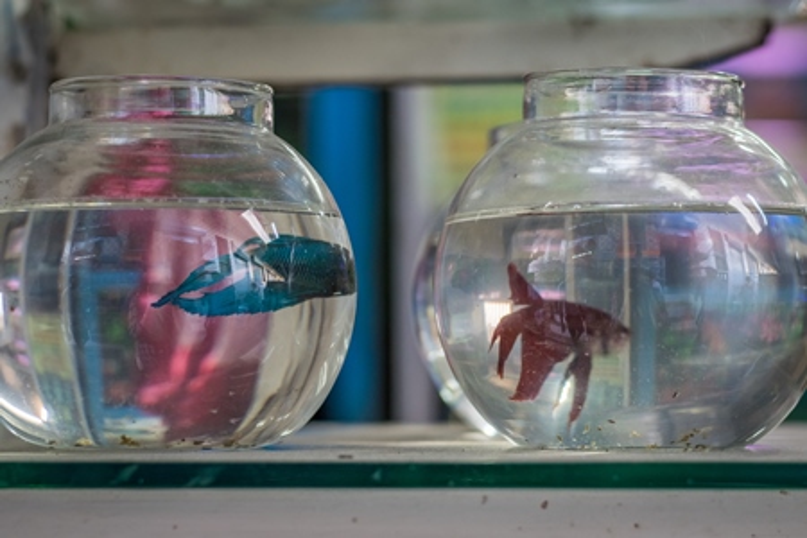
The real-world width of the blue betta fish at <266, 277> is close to 0.9in.
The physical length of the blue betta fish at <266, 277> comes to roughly 2.4in.
